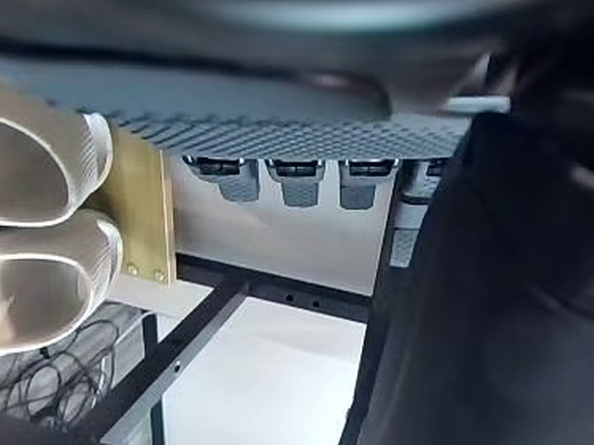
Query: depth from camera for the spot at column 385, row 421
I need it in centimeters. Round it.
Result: 6 cm
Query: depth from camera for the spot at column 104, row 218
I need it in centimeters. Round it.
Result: 45 cm
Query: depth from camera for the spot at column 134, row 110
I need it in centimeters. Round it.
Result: 7 cm
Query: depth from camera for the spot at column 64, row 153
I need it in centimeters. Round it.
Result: 36 cm
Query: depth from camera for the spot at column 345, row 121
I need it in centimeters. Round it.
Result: 6 cm
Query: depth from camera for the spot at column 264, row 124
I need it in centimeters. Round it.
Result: 7 cm
